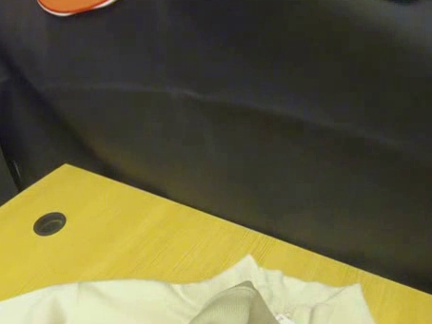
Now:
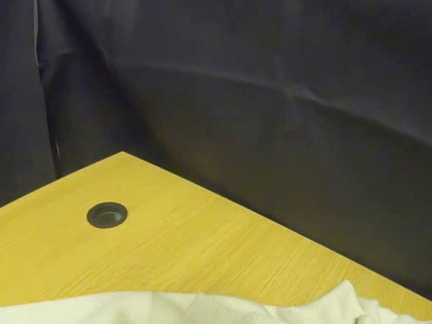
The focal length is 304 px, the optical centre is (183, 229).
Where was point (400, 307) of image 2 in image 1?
[313, 275]
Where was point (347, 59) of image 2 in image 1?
[214, 54]
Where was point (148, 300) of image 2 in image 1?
[75, 289]
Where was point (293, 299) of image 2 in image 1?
[199, 276]
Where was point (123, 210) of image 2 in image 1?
[62, 217]
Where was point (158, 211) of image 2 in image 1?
[91, 214]
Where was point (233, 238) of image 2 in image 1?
[153, 230]
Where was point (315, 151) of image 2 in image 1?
[208, 143]
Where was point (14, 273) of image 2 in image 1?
out of view
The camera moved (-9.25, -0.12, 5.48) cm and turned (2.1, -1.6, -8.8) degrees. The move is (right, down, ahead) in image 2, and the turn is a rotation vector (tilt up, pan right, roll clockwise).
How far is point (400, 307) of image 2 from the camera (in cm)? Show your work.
Same point in image 1: (313, 275)
Lens distortion: too large to triangulate
Depth ≈ 27.6 cm
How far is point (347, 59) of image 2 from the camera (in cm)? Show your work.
Same point in image 1: (214, 54)
Lens distortion: too large to triangulate
Depth ≈ 22.8 cm
